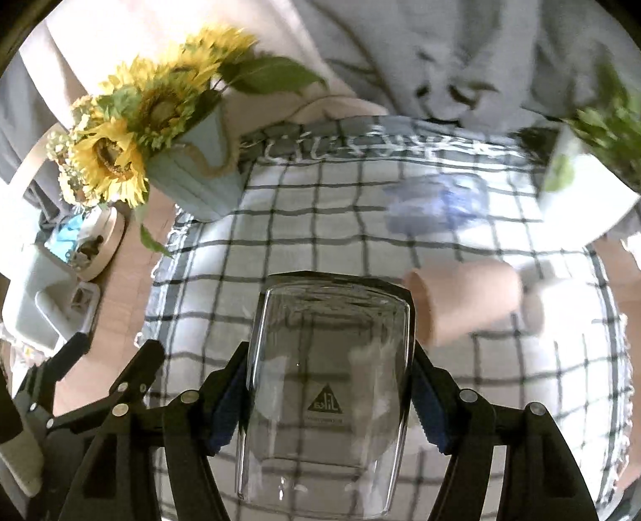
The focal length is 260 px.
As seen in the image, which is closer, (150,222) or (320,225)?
(320,225)

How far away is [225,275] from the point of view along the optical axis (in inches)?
12.20

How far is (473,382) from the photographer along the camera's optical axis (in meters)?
0.202

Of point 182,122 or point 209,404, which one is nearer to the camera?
point 209,404

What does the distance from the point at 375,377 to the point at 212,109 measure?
28.8cm

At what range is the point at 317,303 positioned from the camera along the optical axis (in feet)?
0.303

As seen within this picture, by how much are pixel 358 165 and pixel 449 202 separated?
169 millimetres

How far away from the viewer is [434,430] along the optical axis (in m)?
0.065

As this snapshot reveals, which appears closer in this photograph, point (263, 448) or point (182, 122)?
point (263, 448)

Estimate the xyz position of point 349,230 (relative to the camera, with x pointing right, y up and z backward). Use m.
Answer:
(0.035, 0.036, -0.312)

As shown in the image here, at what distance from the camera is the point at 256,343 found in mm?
90

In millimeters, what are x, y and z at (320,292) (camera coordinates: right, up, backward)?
(0, -12, -94)

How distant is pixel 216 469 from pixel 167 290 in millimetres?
243

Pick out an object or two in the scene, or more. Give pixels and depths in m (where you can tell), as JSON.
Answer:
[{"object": "clear glass cup", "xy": [324, 392]}, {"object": "tan cup", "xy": [462, 300], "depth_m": 0.181}, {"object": "checked cloth", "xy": [324, 224], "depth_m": 0.323}]

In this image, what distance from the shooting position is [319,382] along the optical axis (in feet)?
0.265

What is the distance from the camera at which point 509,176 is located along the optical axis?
0.317 m

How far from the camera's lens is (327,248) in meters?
0.305

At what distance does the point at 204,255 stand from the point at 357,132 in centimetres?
29.1
